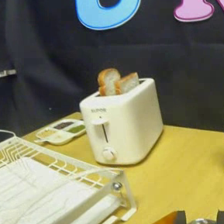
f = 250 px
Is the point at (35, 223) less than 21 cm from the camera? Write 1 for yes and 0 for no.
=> 0
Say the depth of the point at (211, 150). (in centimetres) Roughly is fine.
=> Roughly 54 cm.
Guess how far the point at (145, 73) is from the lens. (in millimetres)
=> I'd say 778 mm.
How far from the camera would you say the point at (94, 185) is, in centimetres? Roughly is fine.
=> The depth is 49 cm.
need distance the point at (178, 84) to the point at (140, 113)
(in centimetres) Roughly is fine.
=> Best guess: 23 cm.
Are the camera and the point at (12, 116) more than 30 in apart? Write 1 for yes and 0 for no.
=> 1
